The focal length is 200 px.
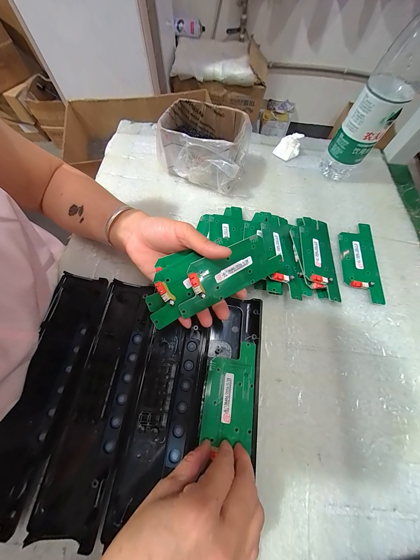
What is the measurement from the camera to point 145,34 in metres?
0.834

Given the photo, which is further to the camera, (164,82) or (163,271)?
(164,82)

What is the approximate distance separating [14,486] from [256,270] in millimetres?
323

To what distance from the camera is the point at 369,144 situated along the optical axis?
315 mm

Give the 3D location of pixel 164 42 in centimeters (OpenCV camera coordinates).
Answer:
(-22.6, -118.4, 101.3)

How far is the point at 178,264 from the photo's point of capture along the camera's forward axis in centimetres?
22.3

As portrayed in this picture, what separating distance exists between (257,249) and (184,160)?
0.702ft

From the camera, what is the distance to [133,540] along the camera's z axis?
0.129 m

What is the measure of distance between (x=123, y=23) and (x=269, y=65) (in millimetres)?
911

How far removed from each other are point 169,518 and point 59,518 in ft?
0.484

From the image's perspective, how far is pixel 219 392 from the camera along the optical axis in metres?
0.231

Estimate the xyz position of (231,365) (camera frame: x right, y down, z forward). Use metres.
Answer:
(0.026, 0.102, 0.241)

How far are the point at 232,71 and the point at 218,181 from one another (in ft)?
3.766

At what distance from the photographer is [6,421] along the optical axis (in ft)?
0.714

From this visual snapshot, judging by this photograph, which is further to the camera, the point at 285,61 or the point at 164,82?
the point at 285,61

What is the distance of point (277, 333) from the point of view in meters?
0.268

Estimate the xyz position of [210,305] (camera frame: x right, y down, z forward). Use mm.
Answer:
(1, 28, 230)

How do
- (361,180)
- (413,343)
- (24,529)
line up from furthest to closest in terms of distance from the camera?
1. (361,180)
2. (413,343)
3. (24,529)

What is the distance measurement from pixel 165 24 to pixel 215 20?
0.262 meters

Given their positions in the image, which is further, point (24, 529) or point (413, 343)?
point (413, 343)

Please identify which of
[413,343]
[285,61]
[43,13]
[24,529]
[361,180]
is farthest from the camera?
[285,61]

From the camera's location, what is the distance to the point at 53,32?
2.815 feet

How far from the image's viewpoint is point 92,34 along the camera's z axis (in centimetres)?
85.0
